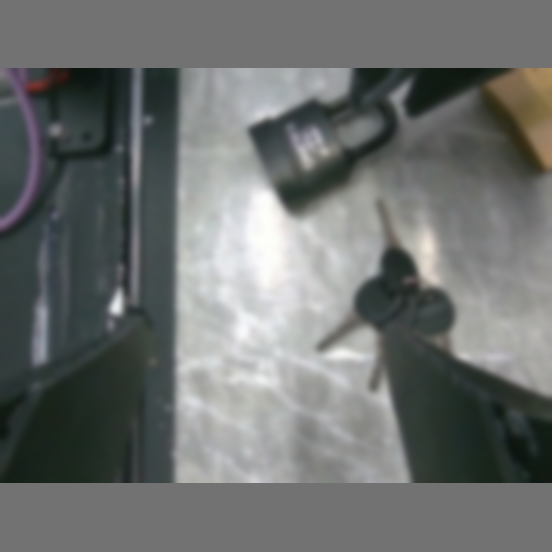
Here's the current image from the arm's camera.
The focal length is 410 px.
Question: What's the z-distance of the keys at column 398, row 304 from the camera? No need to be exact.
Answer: 240 millimeters

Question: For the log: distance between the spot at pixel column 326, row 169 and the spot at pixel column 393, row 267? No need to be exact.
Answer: 71 millimeters

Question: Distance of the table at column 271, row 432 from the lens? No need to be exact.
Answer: 265 millimeters

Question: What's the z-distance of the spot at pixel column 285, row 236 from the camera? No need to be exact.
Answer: 275 millimeters

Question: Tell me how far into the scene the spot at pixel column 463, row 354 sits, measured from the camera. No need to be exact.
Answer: 243 millimeters

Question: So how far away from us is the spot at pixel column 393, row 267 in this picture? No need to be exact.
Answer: 241 millimeters

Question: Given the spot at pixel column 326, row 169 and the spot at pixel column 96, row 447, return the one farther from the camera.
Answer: The spot at pixel column 326, row 169

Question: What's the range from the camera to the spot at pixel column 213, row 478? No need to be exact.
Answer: 270 millimeters

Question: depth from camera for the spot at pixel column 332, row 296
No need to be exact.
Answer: 264 millimeters

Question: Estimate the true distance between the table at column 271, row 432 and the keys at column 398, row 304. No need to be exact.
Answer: 115 millimeters

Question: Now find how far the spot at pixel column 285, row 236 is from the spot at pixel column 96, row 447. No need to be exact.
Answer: 189 millimeters

